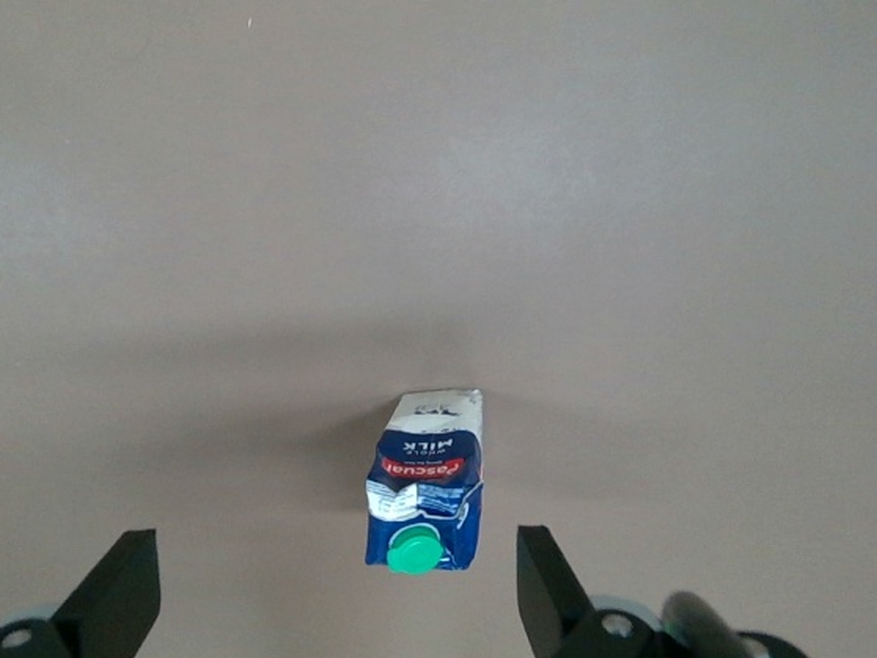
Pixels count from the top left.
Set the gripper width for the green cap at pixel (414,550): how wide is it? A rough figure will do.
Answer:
That'd be about 3 cm.
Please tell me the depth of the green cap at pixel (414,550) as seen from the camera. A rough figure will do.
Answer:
Roughly 36 cm.
